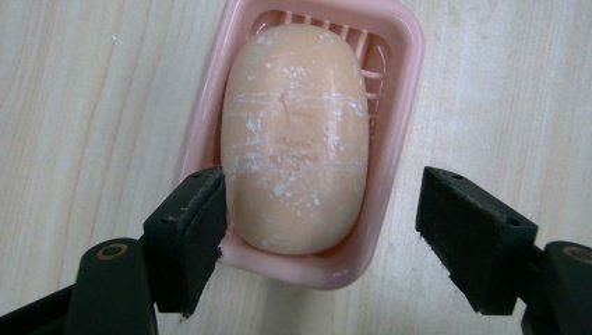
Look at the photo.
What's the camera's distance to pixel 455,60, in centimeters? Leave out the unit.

15.5

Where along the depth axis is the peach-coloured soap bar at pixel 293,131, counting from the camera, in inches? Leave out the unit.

4.3

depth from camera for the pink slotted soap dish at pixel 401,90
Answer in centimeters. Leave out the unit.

12.4

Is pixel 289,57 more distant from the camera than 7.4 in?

No.

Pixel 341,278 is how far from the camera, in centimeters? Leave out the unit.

11.9

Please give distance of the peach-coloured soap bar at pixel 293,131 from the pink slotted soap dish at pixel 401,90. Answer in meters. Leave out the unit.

0.050

